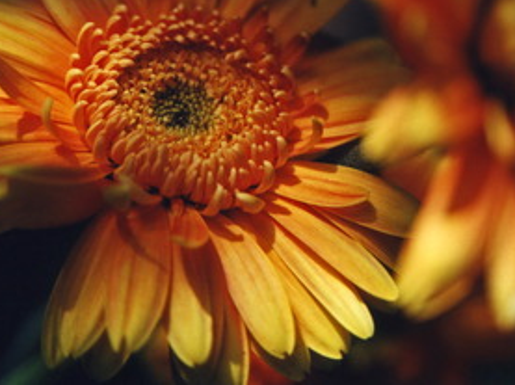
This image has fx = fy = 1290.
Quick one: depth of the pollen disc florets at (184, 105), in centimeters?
I'd estimate 23.3 centimeters.
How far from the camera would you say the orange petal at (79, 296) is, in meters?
It's roughly 0.208 meters from the lens.
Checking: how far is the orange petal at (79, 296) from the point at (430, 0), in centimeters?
About 7.6 centimeters apart.
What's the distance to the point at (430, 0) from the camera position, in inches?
7.1 inches, roughly.
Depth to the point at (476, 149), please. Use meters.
It's roughly 0.185 meters from the lens.
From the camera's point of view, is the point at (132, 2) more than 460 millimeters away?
no
